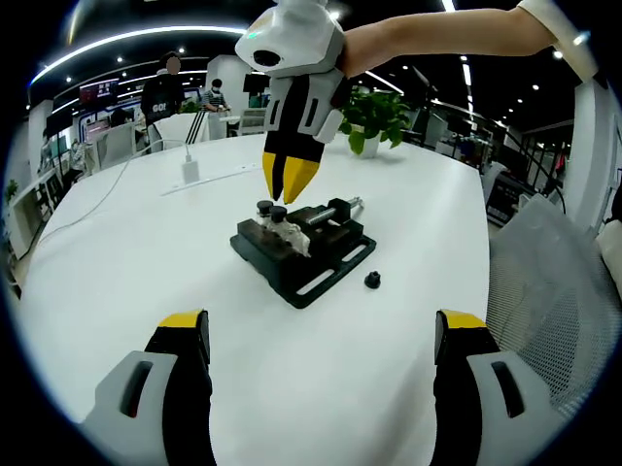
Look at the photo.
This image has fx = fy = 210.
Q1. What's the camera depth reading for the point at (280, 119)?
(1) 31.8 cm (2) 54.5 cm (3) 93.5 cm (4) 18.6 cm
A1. 4

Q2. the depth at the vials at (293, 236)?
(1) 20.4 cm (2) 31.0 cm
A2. 1

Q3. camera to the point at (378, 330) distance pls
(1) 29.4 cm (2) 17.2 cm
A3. 2

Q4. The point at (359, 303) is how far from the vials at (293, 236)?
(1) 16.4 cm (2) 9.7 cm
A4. 2

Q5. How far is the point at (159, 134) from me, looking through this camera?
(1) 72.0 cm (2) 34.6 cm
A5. 1

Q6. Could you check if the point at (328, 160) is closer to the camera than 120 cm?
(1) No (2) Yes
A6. 2

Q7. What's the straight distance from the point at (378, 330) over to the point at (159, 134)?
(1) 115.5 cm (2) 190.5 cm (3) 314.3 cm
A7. 1

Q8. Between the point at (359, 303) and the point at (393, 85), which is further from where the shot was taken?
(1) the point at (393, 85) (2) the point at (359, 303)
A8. 1

